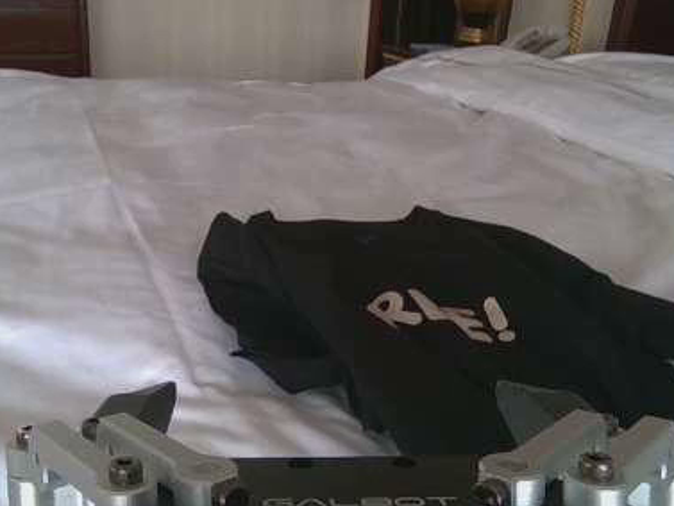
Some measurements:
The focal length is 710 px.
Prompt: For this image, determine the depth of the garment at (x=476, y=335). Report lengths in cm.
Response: 58.8 centimeters.

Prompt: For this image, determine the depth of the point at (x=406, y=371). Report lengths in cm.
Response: 46.5 centimeters.

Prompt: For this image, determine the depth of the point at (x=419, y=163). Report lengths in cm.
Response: 101.3 centimeters.

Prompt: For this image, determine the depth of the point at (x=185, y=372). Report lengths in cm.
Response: 48.5 centimeters.

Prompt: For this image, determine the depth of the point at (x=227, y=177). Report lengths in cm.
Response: 90.5 centimeters.

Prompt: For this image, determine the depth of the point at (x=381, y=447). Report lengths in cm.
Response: 44.3 centimeters.

